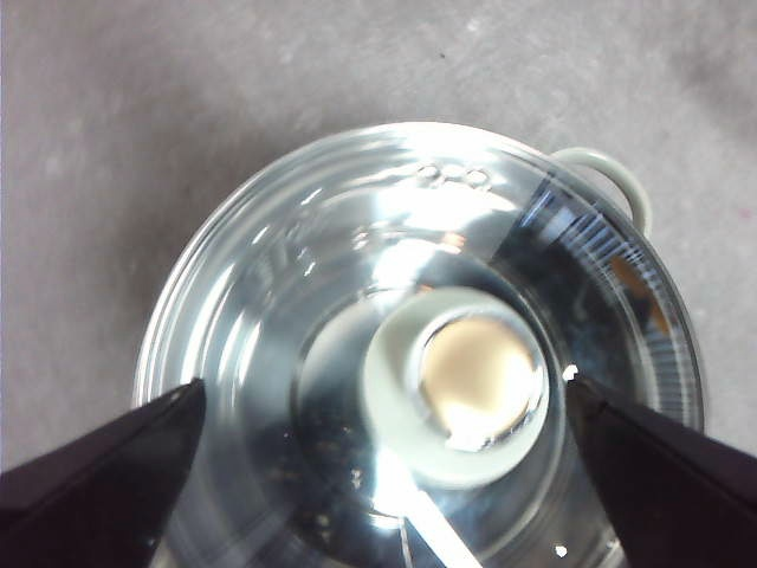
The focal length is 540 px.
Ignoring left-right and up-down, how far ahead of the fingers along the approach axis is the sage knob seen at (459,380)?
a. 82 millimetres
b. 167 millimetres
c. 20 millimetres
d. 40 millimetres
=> d.
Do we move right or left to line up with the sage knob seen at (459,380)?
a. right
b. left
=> a.
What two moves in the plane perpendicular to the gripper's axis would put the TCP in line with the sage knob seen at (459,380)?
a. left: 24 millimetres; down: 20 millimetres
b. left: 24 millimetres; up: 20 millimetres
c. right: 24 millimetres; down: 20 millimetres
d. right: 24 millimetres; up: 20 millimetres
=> c.
